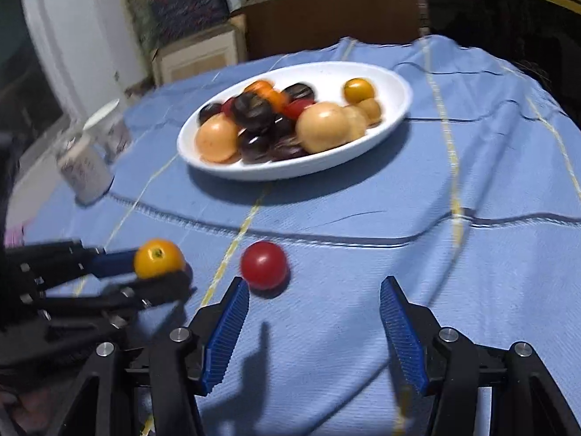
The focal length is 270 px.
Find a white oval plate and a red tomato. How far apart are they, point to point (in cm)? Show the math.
White oval plate: at (327, 78), depth ~ 35.1 cm
Red tomato: at (264, 261), depth ~ 15.2 cm
Gap in the image plane ~ 22.3 cm
Depth gap = 35.1 - 15.2 = 19.9 cm
Straight-line distance = sqrt(gap in the image plane**2 + depth gap**2) = sqrt(22.3**2 + 19.9**2) = 29.9 cm
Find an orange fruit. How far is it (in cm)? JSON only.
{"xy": [158, 258], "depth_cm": 14.9}
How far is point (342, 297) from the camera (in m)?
0.15
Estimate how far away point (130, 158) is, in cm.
34.4
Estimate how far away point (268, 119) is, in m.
0.23
